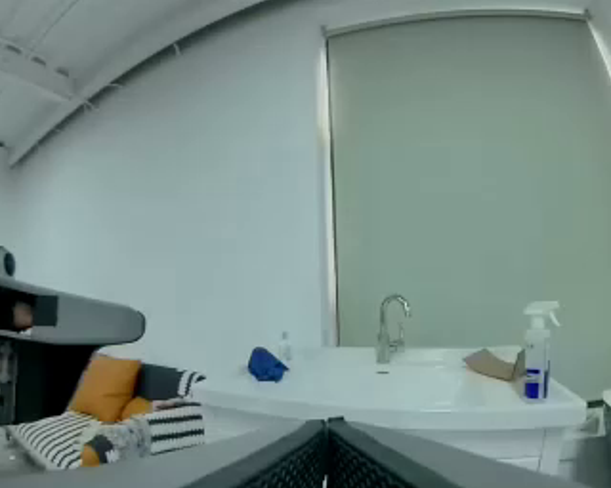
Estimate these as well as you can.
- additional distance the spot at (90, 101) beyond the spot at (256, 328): 0.90 metres.
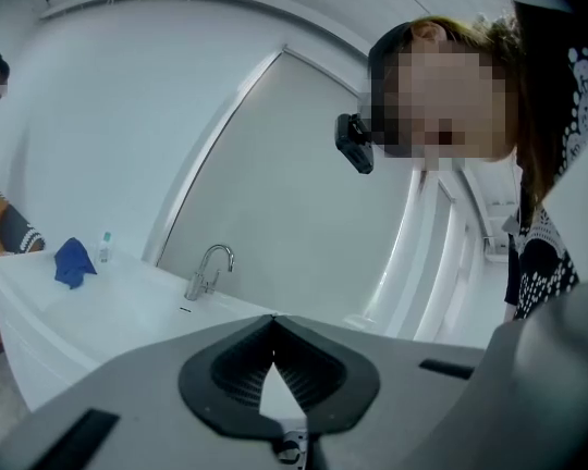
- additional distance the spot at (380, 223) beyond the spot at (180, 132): 0.71 metres.
